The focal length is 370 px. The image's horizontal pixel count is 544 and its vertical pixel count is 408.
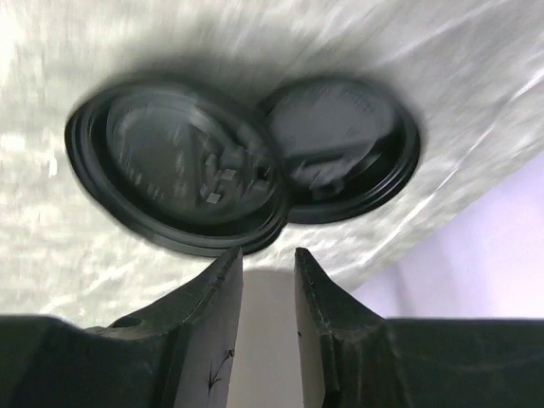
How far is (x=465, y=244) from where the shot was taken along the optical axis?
31.3cm

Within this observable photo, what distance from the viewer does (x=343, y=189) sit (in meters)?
0.20

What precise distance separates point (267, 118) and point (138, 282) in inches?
7.50

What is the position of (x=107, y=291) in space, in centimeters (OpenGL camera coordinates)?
(-13.0, -7.0, -29.7)

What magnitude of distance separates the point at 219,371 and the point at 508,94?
7.19 inches

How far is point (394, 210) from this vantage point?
0.26 meters

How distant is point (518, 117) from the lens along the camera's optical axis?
7.62 inches

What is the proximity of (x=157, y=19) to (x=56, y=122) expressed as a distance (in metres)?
0.07

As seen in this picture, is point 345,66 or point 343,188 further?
point 343,188

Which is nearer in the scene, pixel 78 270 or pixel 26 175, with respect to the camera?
pixel 26 175

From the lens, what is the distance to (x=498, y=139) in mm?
207

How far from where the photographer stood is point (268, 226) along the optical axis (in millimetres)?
170

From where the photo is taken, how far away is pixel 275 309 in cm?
29.0

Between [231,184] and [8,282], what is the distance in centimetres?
20.4

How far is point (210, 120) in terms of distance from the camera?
14.2cm

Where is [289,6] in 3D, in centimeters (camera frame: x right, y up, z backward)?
(0.6, 7.0, -13.1)

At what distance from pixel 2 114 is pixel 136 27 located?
0.07 m

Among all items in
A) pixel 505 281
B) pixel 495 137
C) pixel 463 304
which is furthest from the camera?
pixel 463 304

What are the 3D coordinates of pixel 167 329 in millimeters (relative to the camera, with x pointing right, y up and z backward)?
(-19, -23, -68)

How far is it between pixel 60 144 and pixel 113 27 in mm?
66

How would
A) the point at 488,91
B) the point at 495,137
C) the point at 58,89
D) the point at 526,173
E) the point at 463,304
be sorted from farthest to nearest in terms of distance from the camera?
the point at 463,304 → the point at 526,173 → the point at 495,137 → the point at 488,91 → the point at 58,89

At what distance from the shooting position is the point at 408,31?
0.14m

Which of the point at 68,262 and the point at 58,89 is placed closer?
the point at 58,89
